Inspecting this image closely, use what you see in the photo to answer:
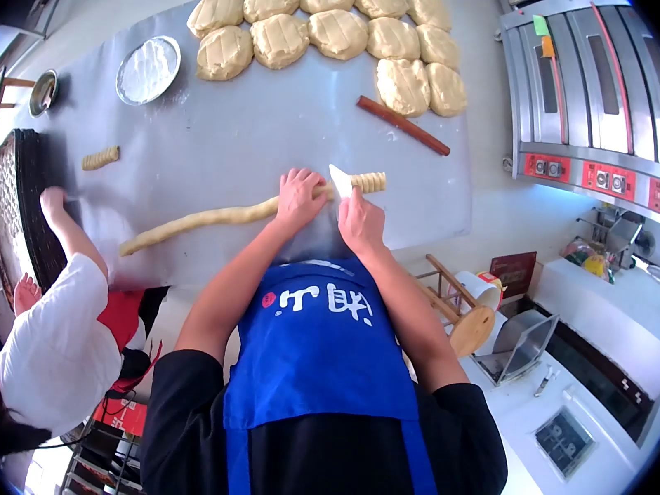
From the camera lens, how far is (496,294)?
1541 millimetres

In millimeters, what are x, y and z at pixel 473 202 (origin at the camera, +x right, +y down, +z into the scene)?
(1109, -344, 1717)

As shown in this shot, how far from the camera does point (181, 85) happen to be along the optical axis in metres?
0.458

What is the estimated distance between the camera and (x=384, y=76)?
0.505 m

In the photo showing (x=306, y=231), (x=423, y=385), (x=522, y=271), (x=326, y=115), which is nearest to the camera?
(x=423, y=385)

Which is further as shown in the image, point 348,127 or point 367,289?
point 348,127

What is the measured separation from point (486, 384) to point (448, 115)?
4.083ft

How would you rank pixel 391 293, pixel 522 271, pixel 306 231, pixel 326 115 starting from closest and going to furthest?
pixel 391 293 < pixel 326 115 < pixel 306 231 < pixel 522 271

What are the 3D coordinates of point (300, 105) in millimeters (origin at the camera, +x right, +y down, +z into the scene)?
(-67, -334, 532)

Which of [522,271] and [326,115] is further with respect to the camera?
[522,271]

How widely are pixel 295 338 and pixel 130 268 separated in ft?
1.949

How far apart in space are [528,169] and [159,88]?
1888 millimetres

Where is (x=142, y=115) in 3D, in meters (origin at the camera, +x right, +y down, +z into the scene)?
(-0.479, -0.339, 0.455)

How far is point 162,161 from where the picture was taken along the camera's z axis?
1.678 feet

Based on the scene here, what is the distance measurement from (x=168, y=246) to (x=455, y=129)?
83.2 cm

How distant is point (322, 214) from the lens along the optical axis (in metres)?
0.727

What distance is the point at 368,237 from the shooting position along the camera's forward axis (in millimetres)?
480

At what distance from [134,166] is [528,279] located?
2865 millimetres

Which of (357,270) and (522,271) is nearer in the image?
(357,270)

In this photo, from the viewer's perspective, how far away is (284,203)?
514mm

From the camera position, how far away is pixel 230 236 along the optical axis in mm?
580

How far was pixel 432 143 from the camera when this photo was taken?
57.0 cm

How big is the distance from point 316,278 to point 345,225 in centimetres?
11.5
